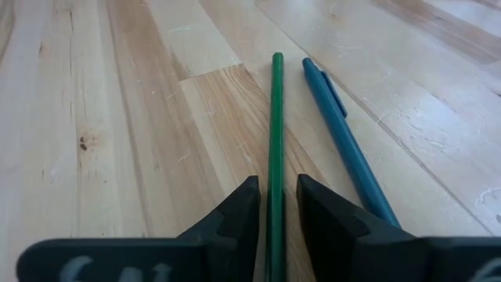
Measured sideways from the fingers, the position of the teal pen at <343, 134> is 1.0 inches to the right.
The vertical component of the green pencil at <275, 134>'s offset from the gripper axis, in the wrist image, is 1.0 inches up.
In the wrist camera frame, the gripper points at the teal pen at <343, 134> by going up.
